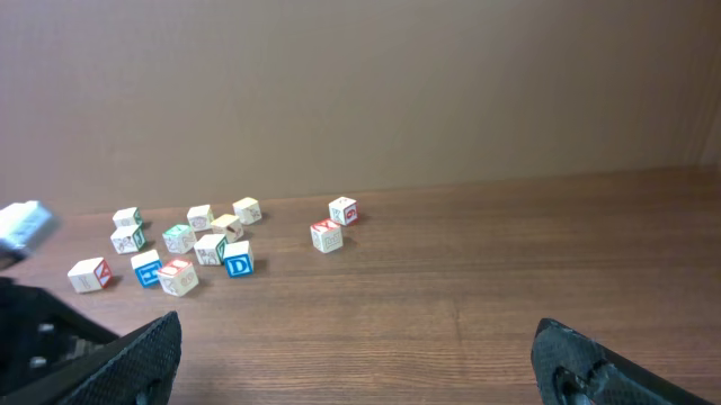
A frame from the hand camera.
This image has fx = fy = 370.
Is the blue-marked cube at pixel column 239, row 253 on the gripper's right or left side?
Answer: left
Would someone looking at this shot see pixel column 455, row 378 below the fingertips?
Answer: yes
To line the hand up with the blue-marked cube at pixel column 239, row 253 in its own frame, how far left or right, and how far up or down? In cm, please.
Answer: 14.3 to the left, then 16.7 down
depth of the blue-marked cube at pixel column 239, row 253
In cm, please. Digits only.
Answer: 43.7
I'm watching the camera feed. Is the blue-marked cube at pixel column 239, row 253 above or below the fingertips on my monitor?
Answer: above
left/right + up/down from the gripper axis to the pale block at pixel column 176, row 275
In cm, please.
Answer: 20.7 to the left, then 17.7 down
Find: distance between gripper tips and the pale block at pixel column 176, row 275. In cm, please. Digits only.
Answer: 38.3
